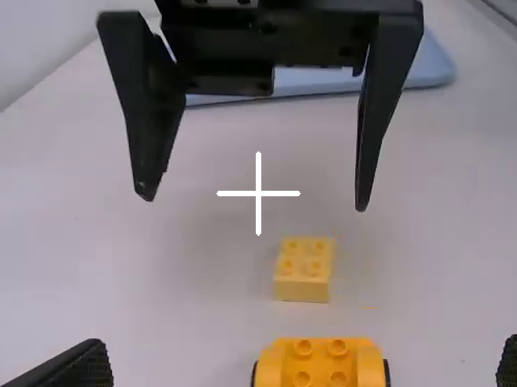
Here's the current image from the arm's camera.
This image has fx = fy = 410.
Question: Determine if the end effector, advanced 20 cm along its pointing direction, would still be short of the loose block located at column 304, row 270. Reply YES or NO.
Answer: NO

